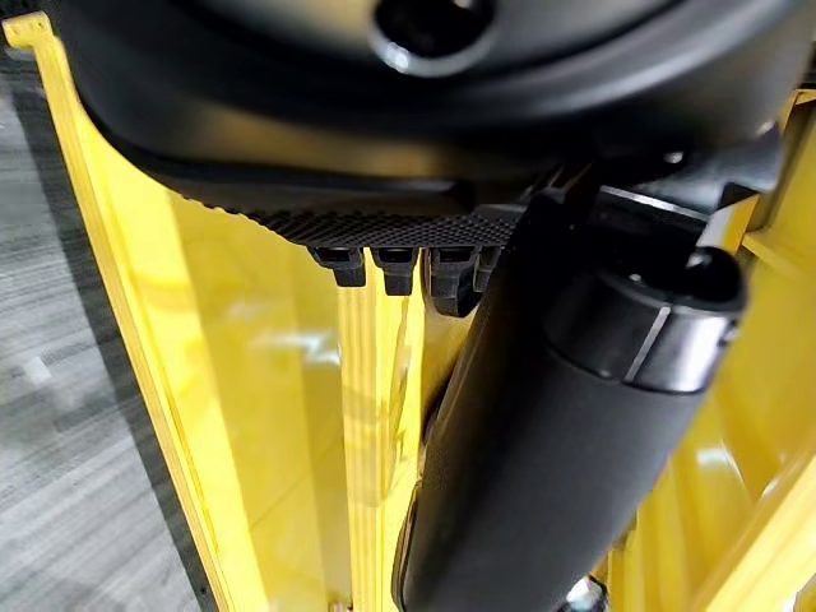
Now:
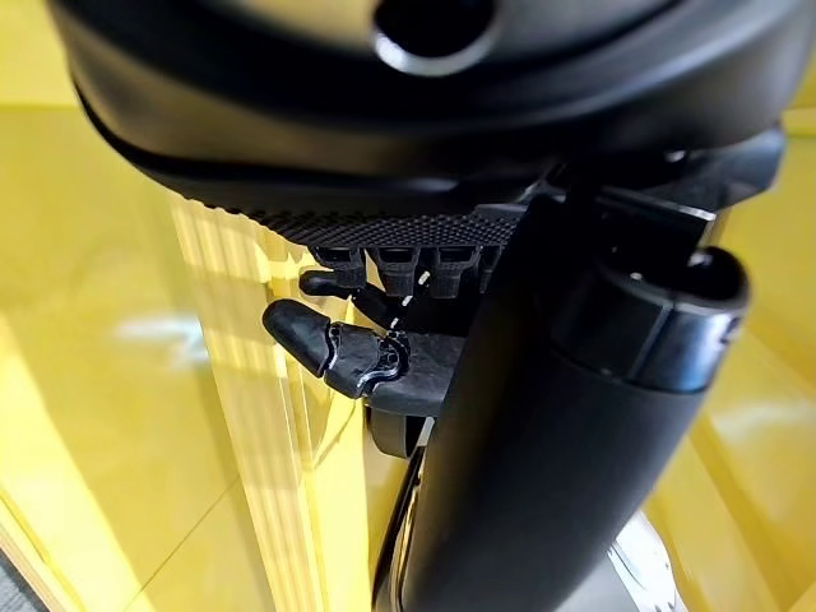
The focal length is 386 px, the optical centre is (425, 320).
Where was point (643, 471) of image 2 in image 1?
on the gripper
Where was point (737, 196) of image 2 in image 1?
on the gripper
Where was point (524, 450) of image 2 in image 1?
on the gripper
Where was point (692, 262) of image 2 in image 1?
on the gripper
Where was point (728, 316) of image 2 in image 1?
on the gripper
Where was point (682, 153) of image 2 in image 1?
on the gripper
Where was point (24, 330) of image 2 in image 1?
[212, 342]
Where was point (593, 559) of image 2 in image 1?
on the gripper
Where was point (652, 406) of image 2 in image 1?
on the gripper
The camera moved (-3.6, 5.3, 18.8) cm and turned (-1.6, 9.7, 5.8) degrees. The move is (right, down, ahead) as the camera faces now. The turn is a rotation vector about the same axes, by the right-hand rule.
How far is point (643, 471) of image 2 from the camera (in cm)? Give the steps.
Match in image 1: it moves with the camera, so can't triangulate
Depth by eye ≈ 6.8 cm
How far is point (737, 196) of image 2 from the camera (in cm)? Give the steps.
Match in image 1: it moves with the camera, so can't triangulate
Depth by eye ≈ 5.8 cm
